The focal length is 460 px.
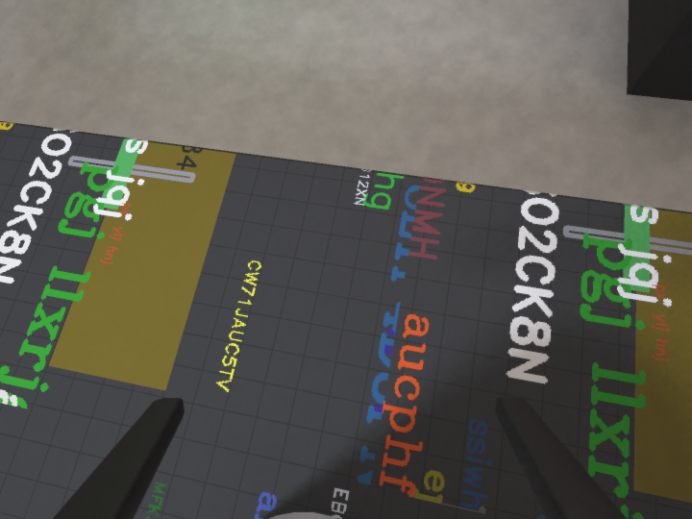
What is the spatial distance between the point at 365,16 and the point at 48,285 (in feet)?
4.033

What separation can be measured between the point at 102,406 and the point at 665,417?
215 mm

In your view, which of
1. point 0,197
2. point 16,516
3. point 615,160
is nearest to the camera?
point 16,516

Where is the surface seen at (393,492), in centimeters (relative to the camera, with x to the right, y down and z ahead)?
(1.7, 8.4, 16.8)

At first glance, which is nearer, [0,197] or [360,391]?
[360,391]

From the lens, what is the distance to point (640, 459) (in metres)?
0.164

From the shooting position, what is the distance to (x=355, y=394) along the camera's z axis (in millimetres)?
180

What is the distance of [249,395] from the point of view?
183 mm

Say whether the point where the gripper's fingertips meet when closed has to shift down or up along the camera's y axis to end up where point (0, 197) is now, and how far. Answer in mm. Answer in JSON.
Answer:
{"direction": "up", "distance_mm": 60}

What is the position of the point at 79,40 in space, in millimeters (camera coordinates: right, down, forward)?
(-742, -608, 1289)

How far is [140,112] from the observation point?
1.195 m

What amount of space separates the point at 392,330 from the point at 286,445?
6.0 cm

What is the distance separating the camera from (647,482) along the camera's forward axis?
16.2 centimetres

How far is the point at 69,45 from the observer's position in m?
1.287

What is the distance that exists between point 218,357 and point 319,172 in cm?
9.1

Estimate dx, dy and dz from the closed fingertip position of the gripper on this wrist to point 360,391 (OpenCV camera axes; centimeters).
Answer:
(0.7, 2.1, 8.4)

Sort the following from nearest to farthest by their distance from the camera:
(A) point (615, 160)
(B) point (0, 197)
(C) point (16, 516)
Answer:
(C) point (16, 516) → (B) point (0, 197) → (A) point (615, 160)

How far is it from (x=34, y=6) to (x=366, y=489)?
66.89 inches

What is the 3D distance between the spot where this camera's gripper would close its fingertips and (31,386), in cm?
16.2

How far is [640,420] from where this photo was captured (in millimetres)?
168

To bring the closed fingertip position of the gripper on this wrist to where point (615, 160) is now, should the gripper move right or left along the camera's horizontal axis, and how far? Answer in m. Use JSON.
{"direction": "right", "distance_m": 0.607}

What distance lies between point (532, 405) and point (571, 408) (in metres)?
0.014

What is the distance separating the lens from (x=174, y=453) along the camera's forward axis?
179mm

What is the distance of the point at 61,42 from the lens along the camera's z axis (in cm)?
129.3

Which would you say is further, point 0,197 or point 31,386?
point 0,197

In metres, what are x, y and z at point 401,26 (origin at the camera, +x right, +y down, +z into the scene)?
(0.144, -0.608, 1.209)

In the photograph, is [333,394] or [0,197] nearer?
[333,394]
